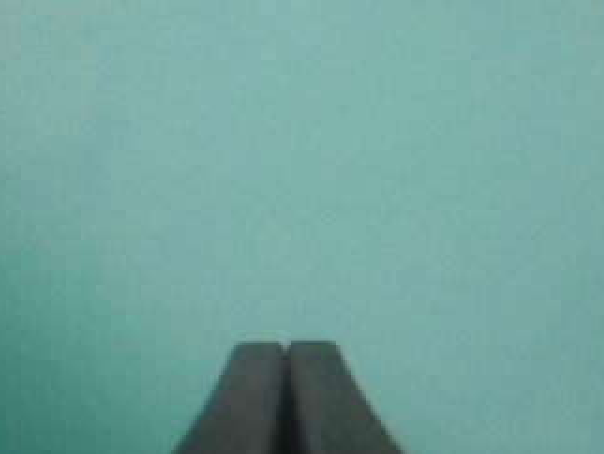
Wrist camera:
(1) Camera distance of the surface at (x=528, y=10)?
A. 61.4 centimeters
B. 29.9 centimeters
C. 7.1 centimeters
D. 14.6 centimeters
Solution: B.
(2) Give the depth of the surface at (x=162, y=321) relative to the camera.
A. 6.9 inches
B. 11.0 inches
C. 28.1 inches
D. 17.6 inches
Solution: B.
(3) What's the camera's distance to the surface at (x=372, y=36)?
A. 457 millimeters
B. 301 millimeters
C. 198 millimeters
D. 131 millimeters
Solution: B.
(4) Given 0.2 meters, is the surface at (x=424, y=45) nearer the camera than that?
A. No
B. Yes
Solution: A.
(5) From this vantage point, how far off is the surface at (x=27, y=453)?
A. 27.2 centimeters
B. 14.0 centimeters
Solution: A.
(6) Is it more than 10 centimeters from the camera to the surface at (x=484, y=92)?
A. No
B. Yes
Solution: B.
